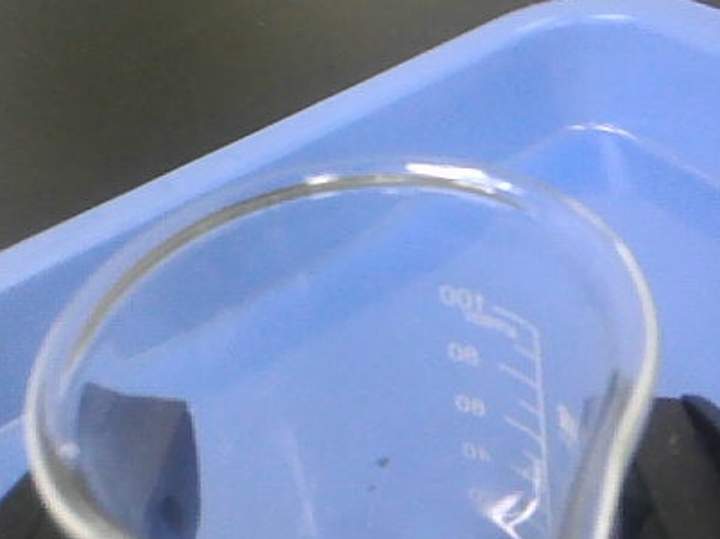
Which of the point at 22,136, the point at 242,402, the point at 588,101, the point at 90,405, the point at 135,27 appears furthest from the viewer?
the point at 135,27

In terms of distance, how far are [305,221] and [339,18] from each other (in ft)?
0.834

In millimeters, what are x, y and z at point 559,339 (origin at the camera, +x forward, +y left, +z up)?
(126, -29, -10)

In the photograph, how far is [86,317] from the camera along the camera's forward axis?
108 millimetres

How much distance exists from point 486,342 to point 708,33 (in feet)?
0.383

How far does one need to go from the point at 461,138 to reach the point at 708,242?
64 millimetres

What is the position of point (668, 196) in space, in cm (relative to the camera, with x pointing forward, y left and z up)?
(21.5, -7.6, 1.8)

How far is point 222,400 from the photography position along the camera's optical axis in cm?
20.0

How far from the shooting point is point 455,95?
0.704 feet

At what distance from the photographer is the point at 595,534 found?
0.093m

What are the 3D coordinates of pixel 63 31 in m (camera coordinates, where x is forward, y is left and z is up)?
(0.424, 0.141, 0.114)

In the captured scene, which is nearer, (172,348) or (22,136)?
(172,348)

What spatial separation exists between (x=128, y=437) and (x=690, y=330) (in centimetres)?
13.6

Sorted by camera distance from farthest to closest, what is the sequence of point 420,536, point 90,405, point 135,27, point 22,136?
point 135,27, point 22,136, point 420,536, point 90,405

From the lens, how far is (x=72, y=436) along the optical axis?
0.091 meters

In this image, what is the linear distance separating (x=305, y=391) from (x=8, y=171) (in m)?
0.186

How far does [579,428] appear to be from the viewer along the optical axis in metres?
0.113

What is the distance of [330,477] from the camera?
0.489 feet

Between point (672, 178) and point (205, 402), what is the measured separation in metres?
0.123

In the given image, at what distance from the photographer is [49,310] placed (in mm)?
198

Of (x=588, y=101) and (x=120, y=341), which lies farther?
(x=588, y=101)

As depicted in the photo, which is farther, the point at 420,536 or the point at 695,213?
the point at 695,213

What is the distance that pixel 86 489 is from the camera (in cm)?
8.6
